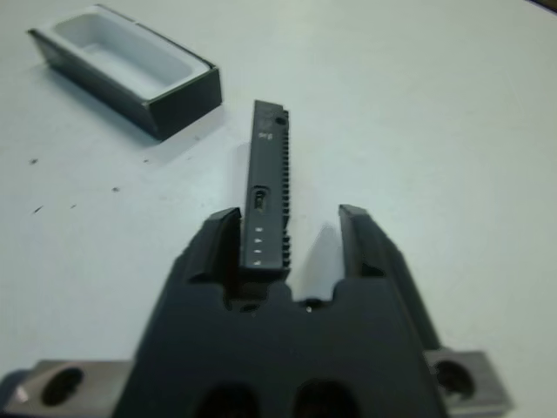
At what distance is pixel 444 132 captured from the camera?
6.72 inches

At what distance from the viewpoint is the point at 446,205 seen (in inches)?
5.38

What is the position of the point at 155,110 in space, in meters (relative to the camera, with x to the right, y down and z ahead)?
(-0.062, -0.053, 0.121)

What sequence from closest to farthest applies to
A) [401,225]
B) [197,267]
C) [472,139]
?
[197,267] → [401,225] → [472,139]

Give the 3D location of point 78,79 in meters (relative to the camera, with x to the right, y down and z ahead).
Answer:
(-0.116, -0.080, 0.141)

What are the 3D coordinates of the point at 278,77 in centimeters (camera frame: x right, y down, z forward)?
(-0.6, -10.1, 17.8)

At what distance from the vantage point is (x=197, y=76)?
0.437ft

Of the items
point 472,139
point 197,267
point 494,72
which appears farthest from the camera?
point 494,72

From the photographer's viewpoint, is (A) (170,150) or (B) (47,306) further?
(A) (170,150)

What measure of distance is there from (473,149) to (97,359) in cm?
22.0

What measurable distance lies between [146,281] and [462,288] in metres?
0.13

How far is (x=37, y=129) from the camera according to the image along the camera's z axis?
12.8cm

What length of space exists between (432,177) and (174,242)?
0.459 ft

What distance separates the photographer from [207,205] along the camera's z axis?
0.12 meters

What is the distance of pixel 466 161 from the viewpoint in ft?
0.52

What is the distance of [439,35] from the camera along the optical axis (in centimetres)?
25.5

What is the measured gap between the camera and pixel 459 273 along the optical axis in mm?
117

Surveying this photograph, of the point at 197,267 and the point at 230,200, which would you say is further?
the point at 230,200

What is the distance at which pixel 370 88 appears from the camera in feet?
0.61

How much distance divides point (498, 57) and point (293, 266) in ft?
1.01

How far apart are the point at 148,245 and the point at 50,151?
0.245ft

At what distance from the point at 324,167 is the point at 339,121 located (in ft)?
0.14
